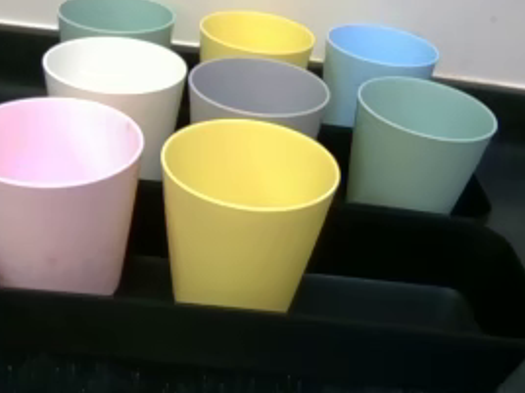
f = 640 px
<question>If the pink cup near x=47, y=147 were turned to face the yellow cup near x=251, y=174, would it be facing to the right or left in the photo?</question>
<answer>right</answer>
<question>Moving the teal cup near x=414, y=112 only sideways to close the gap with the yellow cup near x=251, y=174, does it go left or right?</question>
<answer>left</answer>
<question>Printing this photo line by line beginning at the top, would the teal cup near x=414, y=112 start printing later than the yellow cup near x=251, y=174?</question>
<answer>no</answer>
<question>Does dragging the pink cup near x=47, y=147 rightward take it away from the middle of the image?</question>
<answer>no</answer>
